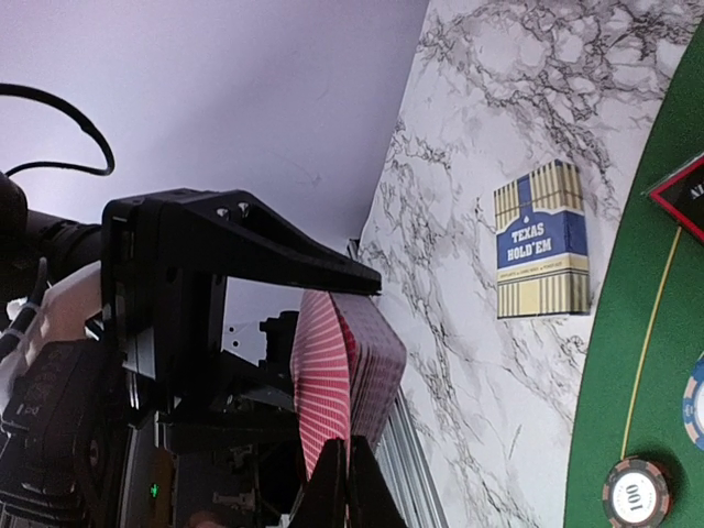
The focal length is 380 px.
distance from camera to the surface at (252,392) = 18.0 cm.
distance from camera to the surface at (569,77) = 20.0 cm.
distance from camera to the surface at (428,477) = 31.9 cm.
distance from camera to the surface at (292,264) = 12.6 cm.
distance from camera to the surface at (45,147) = 47.3 cm.
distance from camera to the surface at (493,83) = 28.5 cm.
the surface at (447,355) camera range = 32.4 cm.
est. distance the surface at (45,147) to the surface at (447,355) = 66.2 cm.
